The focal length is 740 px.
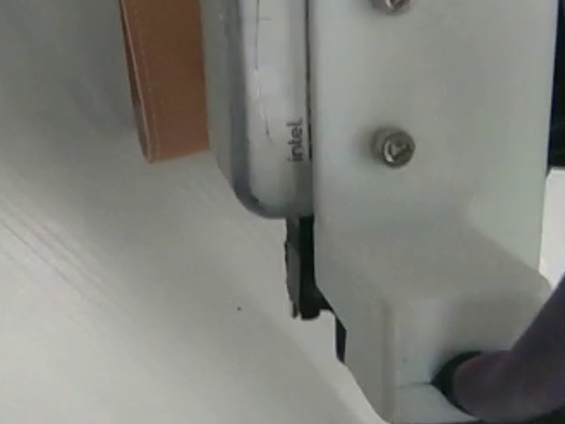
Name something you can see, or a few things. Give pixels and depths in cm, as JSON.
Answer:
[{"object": "card holder", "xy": [164, 55], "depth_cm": 23.1}]

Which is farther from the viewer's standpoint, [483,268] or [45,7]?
[45,7]

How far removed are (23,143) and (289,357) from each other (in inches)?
5.92

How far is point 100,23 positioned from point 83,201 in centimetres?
6.5

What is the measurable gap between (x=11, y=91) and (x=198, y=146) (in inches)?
2.63

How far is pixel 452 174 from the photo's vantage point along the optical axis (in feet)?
0.34

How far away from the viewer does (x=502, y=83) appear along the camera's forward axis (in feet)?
0.34

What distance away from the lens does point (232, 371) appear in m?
0.32

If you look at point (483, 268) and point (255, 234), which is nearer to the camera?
point (483, 268)

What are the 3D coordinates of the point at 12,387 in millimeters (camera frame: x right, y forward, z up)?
(-106, 281, -69)

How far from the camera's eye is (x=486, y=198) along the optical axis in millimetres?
107

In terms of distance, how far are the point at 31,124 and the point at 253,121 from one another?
0.17 metres

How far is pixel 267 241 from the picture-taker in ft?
0.99

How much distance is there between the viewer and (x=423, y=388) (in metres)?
0.10

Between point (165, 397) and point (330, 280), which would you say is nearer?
point (330, 280)

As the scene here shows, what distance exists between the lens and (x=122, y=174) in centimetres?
26.8

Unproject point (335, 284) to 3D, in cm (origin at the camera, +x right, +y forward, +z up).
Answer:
(0.7, 10.5, -1.0)

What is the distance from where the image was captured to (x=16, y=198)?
25.5 centimetres
